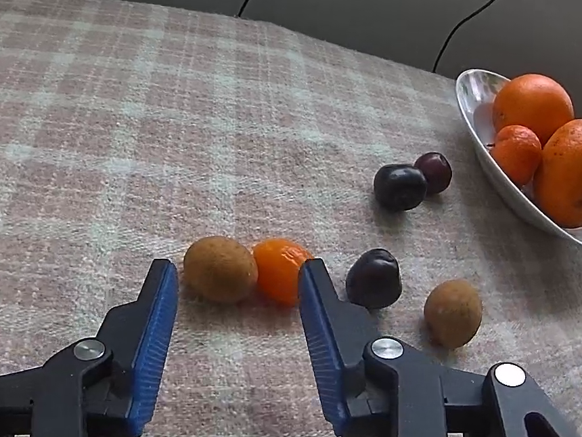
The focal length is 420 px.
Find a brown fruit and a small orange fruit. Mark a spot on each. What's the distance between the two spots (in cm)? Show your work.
Brown fruit: at (218, 265), depth ≈ 14.2 cm
Small orange fruit: at (278, 259), depth ≈ 15.2 cm
Gap in the image plane ≈ 2.2 cm
Depth gap = 15.2 - 14.2 = 1.0 cm
Distance = sqrt(gap in the image plane^2 + depth gap^2) = sqrt(2.2^2 + 1.0^2) = 2.4 cm
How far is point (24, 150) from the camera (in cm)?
17.2
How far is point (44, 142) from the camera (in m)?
0.18
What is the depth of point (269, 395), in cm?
12.7
